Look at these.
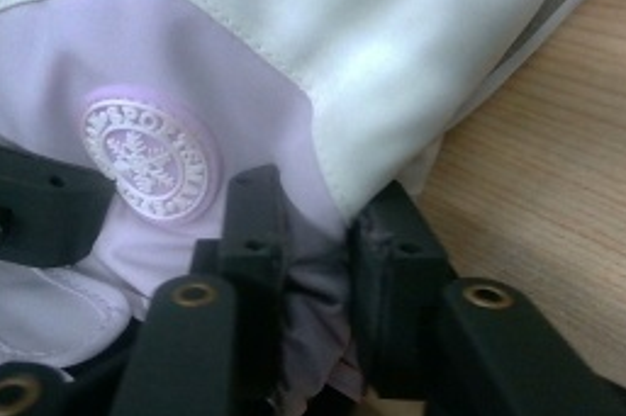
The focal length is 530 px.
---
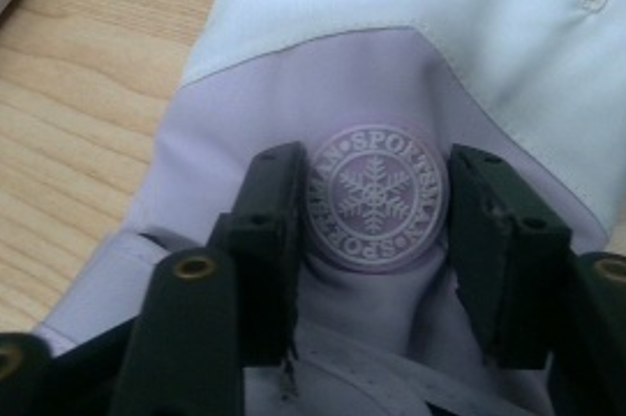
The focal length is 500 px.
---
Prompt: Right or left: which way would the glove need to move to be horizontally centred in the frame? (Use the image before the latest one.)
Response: Right

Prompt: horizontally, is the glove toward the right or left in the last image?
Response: Right

